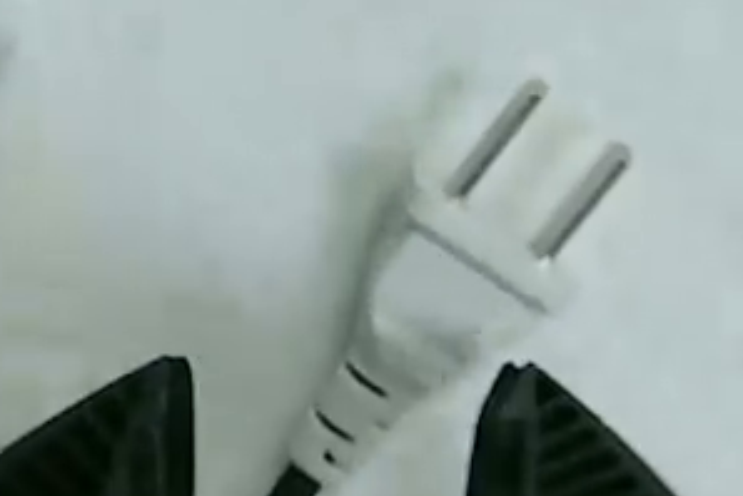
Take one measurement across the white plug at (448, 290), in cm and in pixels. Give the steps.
Actual span ~ 2.0 cm
Edge pixels: (373, 255), (528, 328)
Span in pixels = sqrt((528 - 373)**2 + (328 - 255)**2) = 171 px
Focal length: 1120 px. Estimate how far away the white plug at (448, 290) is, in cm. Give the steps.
Distance = focal length * actual span / span in pixels = 1120 * 2.0 / 171 = 13.1 cm
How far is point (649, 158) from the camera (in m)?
0.128
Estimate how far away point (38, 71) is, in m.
0.137
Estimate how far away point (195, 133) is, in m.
0.135
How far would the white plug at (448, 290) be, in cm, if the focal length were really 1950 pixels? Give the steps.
Distance = focal length * actual span / span in pixels = 1950 * 2.0 / 171 = 22.8 cm
